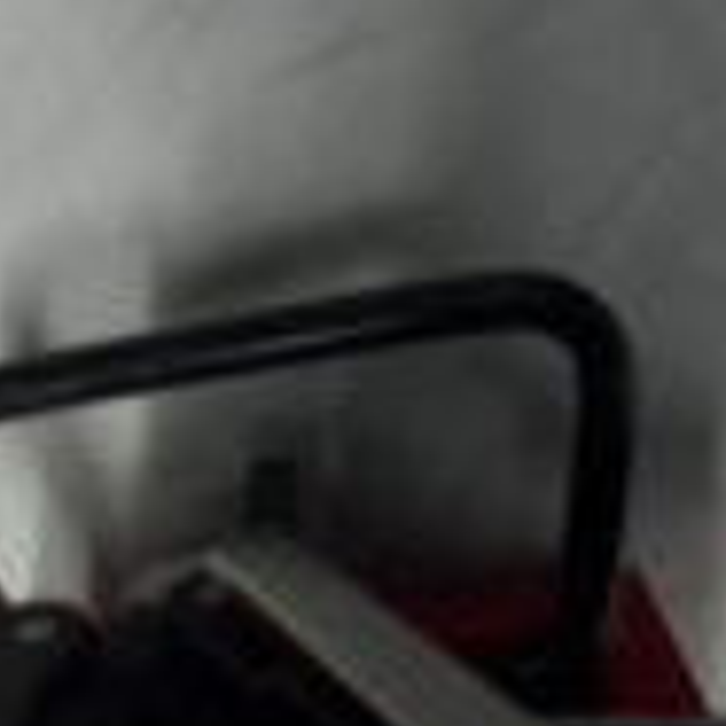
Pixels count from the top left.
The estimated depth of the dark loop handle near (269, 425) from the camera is 16.6 centimetres.
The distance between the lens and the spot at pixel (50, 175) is 15.1 centimetres.
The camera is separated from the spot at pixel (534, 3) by 14.2 centimetres.
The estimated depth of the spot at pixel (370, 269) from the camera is 15.6 centimetres.
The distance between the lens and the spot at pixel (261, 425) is 16.6 centimetres.
